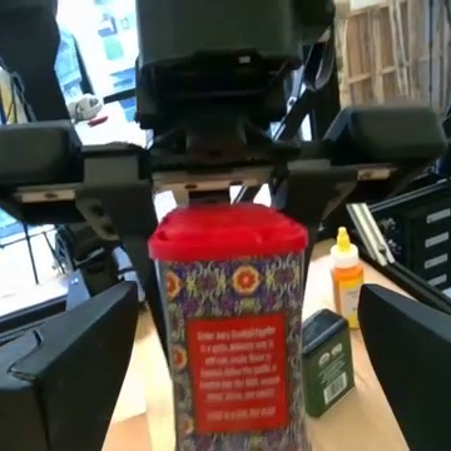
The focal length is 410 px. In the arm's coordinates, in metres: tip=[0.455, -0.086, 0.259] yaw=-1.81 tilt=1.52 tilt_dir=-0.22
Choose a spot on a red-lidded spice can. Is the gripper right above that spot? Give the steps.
Red-lidded spice can: at (228, 318)
Spot straight below the gripper: (259, 359)
Gap right in the picture ≈ -0.006 m
Gap up in the picture ≈ 0.005 m
Picture right, in the arm's axes = (cos(yaw), sin(yaw)) = (cos(-1.81), sin(-1.81)) = (-0.237, -0.972)
Picture up, in the arm's axes = (-sin(yaw), cos(yaw)) = (0.972, -0.237)
Move = gap right × picture right + gap up × picture up = -0.006 × (-0.237, -0.972) + 0.005 × (0.972, -0.237) = (0.006, 0.005) m
Target = tip + move = (0.455, -0.086) + (0.006, 0.005) = (0.461, -0.081) m
Distance to move = √(0.006² + 0.005²) = 0.008 m
Lined up (within 0.02 m)? 0.008 < 0.02, so yes
